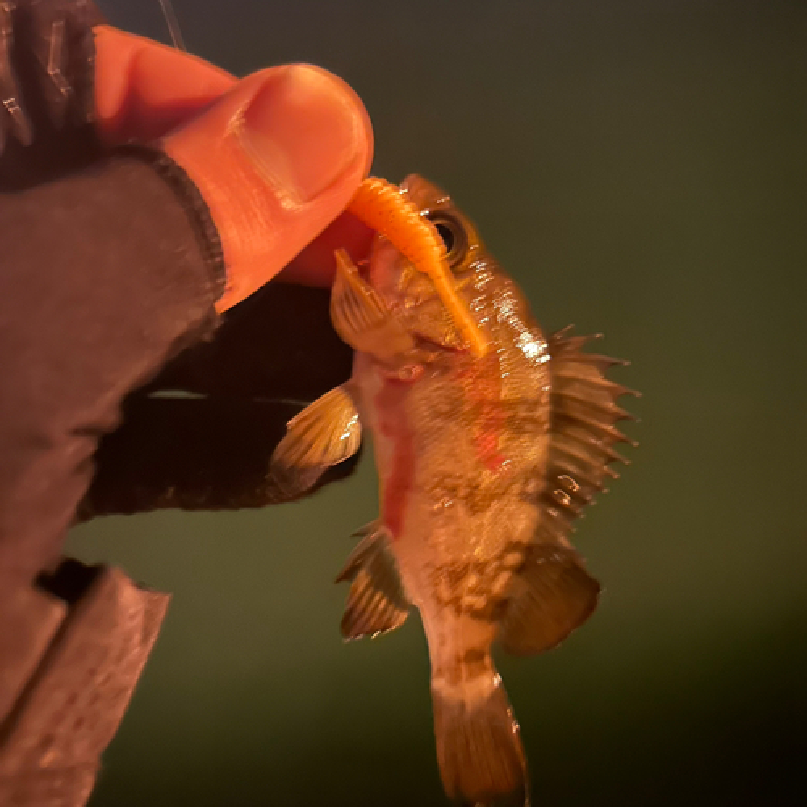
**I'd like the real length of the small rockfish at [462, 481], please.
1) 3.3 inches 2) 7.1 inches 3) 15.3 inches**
1)

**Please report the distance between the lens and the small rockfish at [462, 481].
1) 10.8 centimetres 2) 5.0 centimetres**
1)

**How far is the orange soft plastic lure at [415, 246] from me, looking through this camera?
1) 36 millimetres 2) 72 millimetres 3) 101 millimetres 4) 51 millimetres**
3)

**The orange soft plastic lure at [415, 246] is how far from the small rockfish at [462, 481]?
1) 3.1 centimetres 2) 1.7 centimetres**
1)

